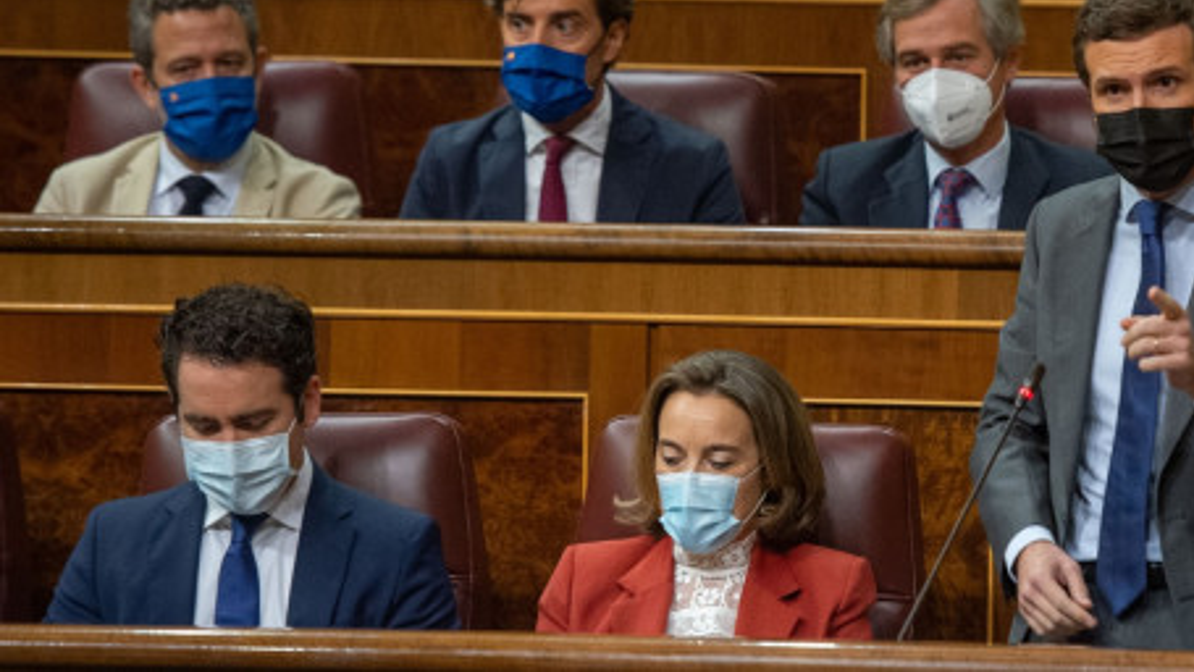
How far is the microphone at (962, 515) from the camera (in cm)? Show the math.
Edges: (1040, 365), (897, 641)
Real size across the view ≈ 32.7 cm
Size in the image = √((1040 − 897)² + (641 − 365)²) = 311 px
Focal length ≈ 9610 px
Distance from the camera = focal length × real size ÷ size in the image = 9610 × 32.7 ÷ 311 = 1010.4 cm
